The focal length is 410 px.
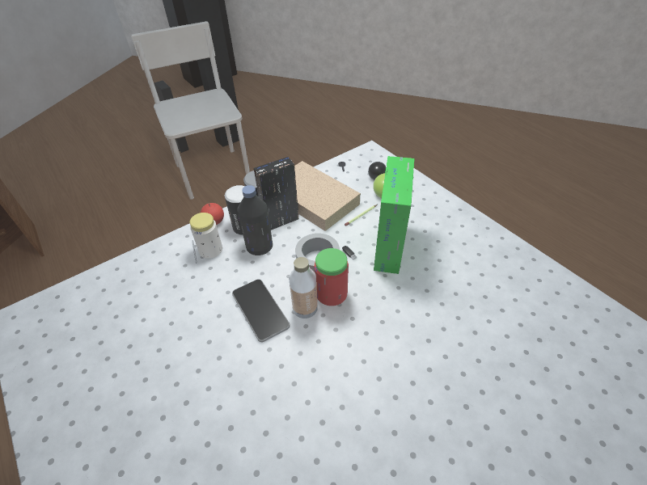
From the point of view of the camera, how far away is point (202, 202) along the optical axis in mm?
2539

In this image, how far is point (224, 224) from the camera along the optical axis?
1.12 meters

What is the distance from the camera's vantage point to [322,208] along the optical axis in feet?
3.59

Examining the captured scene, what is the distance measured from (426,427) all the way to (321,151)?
7.769 ft

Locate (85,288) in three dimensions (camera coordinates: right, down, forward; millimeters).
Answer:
(-568, 111, 978)

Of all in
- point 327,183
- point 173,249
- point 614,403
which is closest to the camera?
point 614,403

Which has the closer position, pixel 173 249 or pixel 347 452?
pixel 347 452

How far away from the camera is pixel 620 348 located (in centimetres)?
84.6

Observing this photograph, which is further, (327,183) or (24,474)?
(327,183)

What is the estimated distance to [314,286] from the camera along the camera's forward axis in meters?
0.85

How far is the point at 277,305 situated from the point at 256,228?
0.19 metres

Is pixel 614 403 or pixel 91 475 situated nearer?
pixel 91 475

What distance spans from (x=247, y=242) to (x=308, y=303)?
9.77 inches

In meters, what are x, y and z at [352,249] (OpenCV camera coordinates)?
(0.074, 0.018, 1.051)

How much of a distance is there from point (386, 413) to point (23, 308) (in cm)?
84.4

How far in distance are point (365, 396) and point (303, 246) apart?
0.38m

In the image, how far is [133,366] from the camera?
0.84m

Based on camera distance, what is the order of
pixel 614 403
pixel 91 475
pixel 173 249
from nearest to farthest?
pixel 91 475
pixel 614 403
pixel 173 249

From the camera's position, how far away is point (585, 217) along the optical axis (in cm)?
238.9

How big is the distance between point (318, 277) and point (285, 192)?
0.908 feet

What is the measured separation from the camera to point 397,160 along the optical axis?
3.077 ft

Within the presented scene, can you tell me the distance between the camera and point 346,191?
1.14 m

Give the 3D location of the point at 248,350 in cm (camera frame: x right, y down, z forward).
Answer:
(-15.7, 22.6, 85.9)
